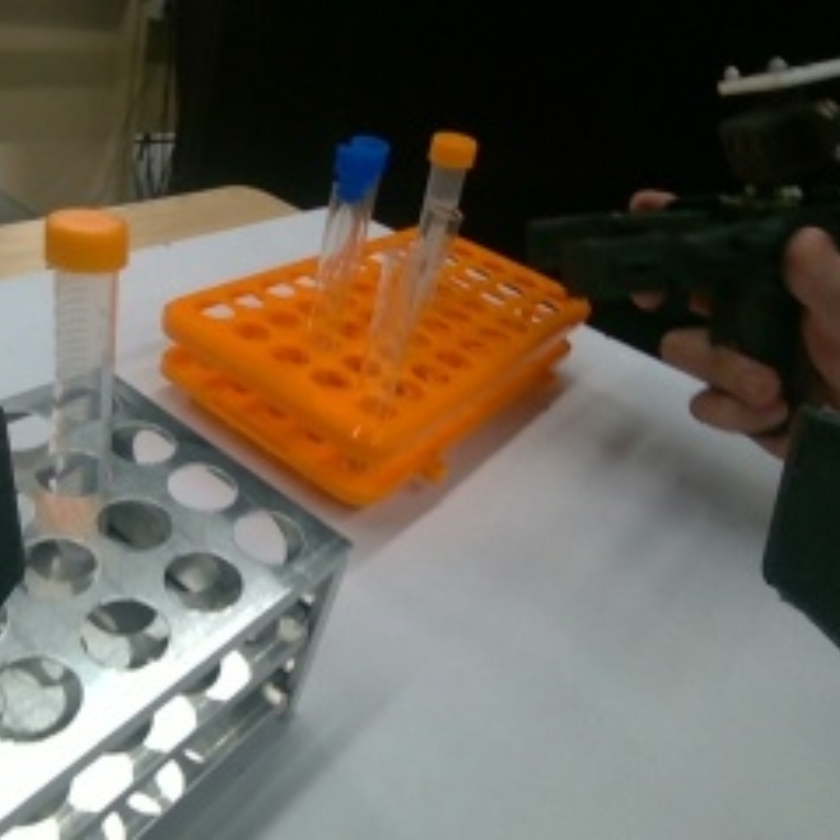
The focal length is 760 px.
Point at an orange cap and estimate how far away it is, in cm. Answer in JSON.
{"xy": [85, 250], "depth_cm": 18.8}
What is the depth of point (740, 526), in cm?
37.9
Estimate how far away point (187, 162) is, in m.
1.486
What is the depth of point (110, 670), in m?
0.152
